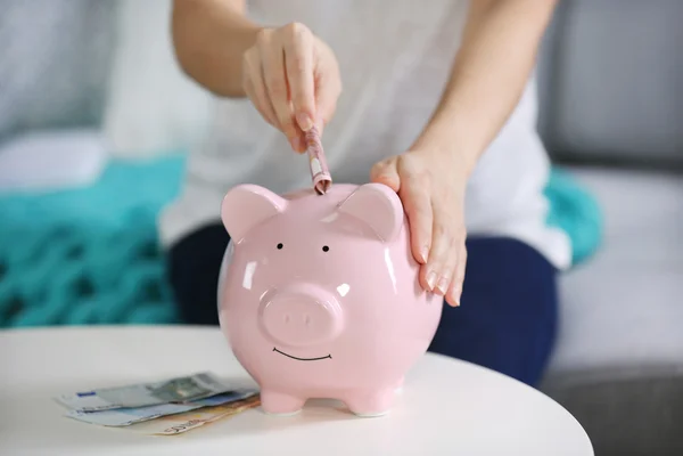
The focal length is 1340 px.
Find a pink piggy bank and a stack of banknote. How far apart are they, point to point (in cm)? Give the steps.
Pink piggy bank: at (323, 295), depth ≈ 99.7 cm
Stack of banknote: at (162, 405), depth ≈ 107.6 cm
Gap across the image ≈ 16.0 cm
Depth gap = 107.6 - 99.7 = 7.9 cm
Straight-line distance = √(gap across the image² + depth gap²) = √(16.0² + 7.9²) = 17.8 cm
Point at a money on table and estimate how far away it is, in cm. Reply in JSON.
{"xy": [148, 393], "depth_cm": 110.5}
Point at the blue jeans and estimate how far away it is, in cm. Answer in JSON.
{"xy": [462, 331], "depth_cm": 134.5}
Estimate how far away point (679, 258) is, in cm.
174.7
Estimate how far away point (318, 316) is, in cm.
99.5
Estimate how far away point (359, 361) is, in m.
1.023
